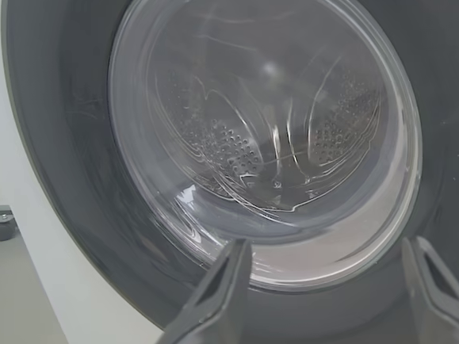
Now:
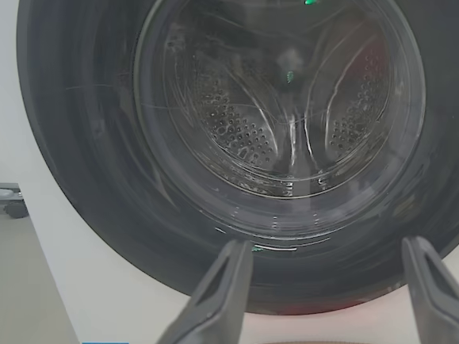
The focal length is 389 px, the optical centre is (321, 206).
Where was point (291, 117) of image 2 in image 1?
[274, 127]
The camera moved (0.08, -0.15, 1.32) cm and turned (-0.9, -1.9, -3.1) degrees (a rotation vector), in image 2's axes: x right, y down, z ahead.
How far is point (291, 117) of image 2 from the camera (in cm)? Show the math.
In image 1: (274, 127)
Lens distortion: small
Without the rotation = (274, 127) rotated by (0.9, 1.9, 3.1) degrees = (291, 119)
Disparity in y = 119 - 117 = 2 px, too small to triangulate
Depth: about 44.3 cm
